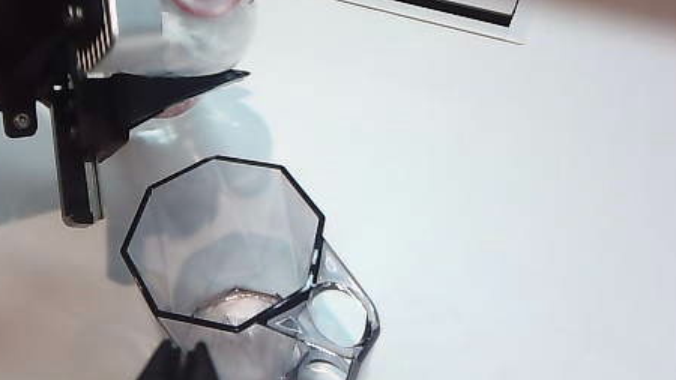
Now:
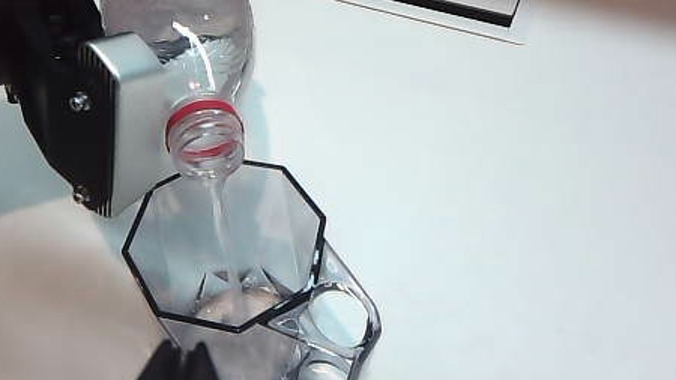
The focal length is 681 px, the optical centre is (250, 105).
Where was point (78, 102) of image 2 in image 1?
moved
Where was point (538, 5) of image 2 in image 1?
[537, 4]
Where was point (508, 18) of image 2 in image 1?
[507, 18]
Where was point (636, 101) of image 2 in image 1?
[636, 101]
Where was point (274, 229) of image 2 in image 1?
[273, 228]
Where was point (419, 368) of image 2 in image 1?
[419, 368]
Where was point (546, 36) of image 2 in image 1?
[546, 36]
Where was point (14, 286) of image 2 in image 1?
[13, 286]
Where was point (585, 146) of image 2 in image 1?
[585, 146]
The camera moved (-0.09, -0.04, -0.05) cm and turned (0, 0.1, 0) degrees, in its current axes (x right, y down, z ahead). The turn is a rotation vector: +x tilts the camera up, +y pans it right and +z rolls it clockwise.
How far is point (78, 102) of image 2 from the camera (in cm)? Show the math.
In image 1: it moved, so can't triangulate
Depth by eye ≈ 24.4 cm
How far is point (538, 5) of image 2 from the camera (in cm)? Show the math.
In image 1: (537, 4)
Lens distortion: small
Without the rotation = (537, 4) rotated by (0, -0.1, 0) degrees = (536, 4)
Disparity in x = 536 - 538 = -2 px, too small to triangulate
Depth by eye ≈ 51.0 cm
